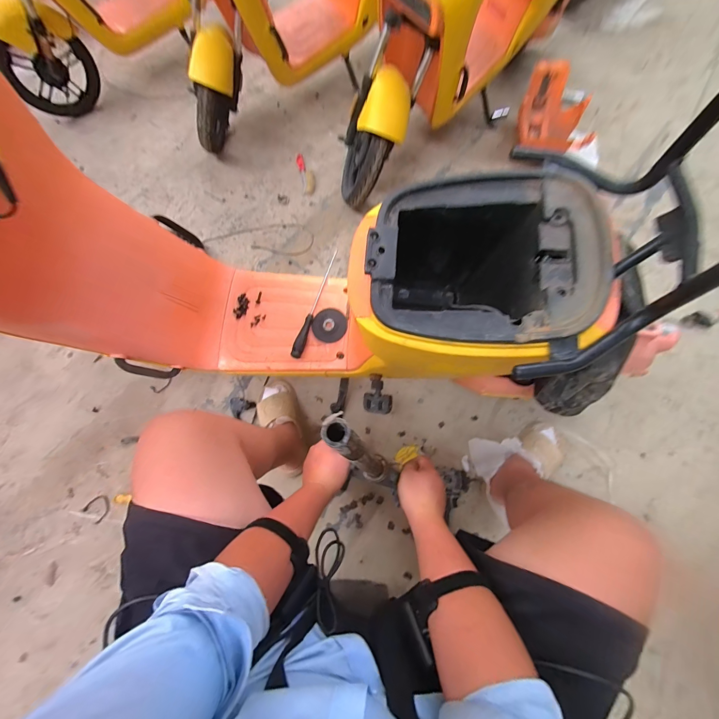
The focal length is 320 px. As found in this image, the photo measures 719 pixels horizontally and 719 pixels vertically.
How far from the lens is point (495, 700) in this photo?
261mm

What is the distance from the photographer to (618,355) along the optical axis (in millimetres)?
461

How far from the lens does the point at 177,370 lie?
736 millimetres

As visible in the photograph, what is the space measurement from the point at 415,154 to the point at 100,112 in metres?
1.67

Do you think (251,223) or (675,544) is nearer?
(675,544)

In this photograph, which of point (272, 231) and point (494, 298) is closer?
point (494, 298)

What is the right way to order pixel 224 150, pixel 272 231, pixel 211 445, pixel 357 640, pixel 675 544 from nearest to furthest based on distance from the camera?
pixel 357 640
pixel 211 445
pixel 675 544
pixel 272 231
pixel 224 150

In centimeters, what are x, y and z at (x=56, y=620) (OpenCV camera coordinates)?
(-75.8, 65.5, 80.5)

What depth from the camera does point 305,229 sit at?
1299 millimetres

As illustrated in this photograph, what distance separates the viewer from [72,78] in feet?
5.25

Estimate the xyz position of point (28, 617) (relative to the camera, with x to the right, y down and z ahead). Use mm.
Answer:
(-829, 644, 804)

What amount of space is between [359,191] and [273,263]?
1.362 ft

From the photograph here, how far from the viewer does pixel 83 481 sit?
0.92 m

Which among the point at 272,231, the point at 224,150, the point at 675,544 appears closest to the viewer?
the point at 675,544

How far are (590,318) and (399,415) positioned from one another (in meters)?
0.65

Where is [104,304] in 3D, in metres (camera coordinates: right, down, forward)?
(-0.452, -0.098, 0.569)

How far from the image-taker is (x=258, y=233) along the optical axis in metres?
1.29

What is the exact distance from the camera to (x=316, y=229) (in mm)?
1289

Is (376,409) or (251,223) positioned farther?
(251,223)

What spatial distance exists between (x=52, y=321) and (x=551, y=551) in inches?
30.46

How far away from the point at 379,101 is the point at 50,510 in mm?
1518

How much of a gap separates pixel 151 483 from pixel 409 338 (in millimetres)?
392

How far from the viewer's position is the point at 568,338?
15.84 inches
